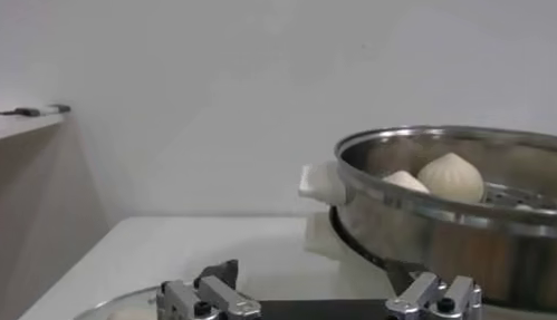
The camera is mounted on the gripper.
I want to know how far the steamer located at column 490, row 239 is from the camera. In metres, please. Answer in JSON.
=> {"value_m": 0.231}
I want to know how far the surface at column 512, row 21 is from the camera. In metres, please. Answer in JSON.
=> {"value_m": 0.614}
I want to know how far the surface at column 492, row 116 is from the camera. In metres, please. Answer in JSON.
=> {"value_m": 0.658}
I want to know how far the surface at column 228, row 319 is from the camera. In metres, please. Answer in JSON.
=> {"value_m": 0.156}
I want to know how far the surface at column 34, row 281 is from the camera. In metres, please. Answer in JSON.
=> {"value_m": 0.816}
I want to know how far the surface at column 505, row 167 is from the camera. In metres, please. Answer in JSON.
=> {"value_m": 0.442}
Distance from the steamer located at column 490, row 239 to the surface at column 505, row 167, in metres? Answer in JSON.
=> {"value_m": 0.258}
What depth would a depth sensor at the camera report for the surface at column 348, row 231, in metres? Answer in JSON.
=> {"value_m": 0.337}
